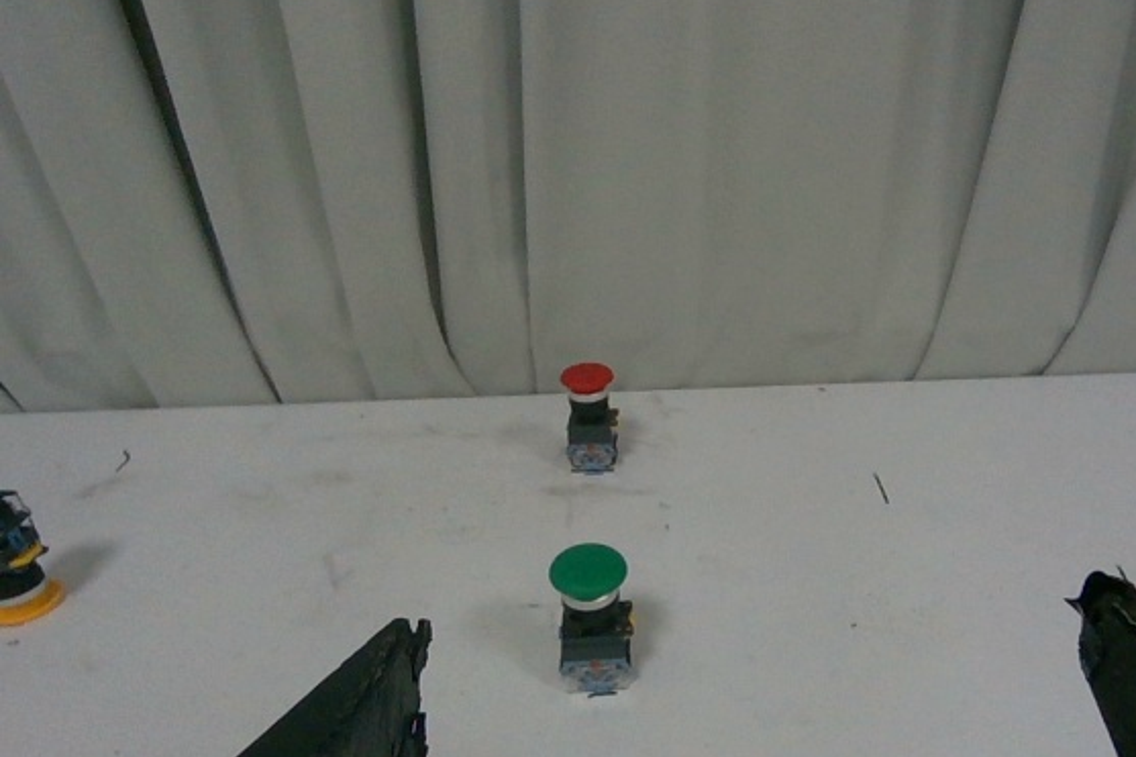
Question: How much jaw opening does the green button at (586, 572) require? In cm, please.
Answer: 3.6 cm

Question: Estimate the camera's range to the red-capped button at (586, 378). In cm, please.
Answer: 58.4 cm

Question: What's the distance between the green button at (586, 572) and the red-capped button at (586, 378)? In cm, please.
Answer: 21.1 cm

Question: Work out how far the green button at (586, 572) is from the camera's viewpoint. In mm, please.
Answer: 404 mm

